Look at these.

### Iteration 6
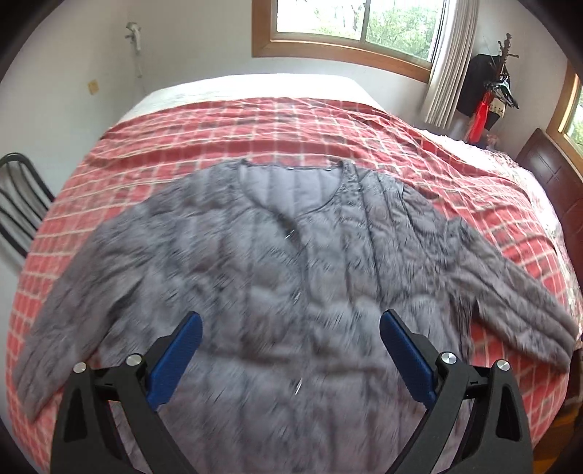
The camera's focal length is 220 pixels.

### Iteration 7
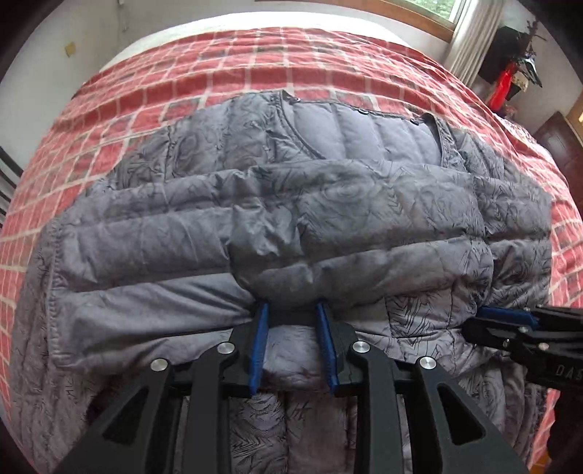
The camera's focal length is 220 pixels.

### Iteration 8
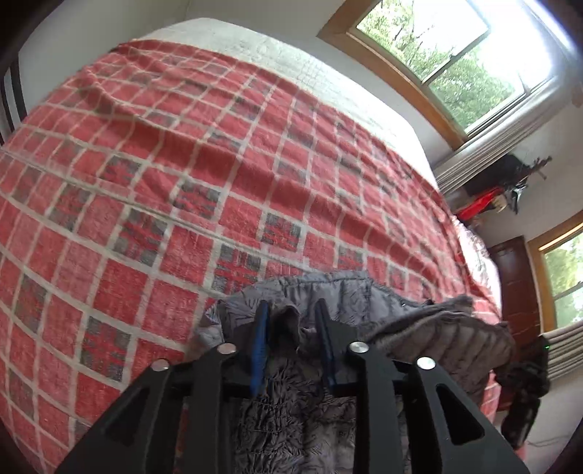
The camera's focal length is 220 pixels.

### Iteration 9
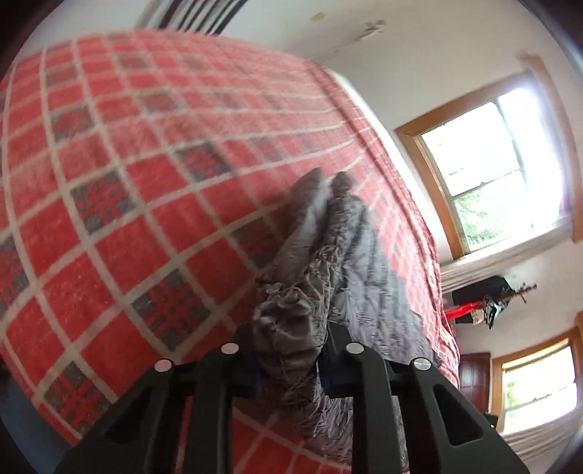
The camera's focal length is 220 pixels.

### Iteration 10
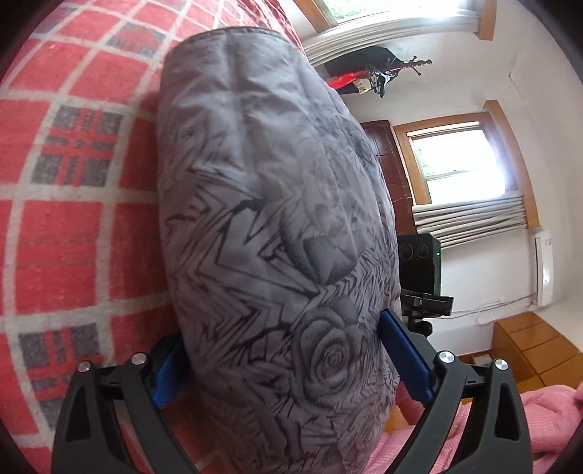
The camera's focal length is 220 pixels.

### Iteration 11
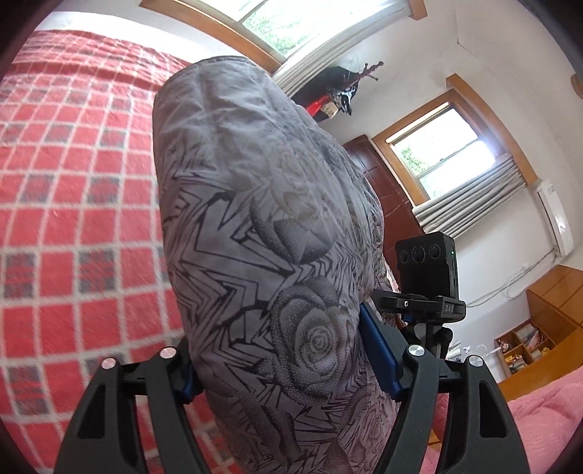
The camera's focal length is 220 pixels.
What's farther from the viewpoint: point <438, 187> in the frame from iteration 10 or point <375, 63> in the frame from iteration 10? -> point <438, 187> in the frame from iteration 10
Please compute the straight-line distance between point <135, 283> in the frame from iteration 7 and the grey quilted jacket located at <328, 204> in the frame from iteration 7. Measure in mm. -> approx. 111 millimeters
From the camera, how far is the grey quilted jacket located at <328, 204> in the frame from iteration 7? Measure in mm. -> approx. 111 millimeters
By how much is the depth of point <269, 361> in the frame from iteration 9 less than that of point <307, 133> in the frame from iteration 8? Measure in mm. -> 247 millimeters
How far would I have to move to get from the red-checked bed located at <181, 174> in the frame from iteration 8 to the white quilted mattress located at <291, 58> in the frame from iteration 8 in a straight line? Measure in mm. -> approx. 550 millimeters
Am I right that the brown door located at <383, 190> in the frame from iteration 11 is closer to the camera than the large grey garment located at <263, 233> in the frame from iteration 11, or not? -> no
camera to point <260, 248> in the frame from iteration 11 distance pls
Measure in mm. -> approx. 72 millimeters
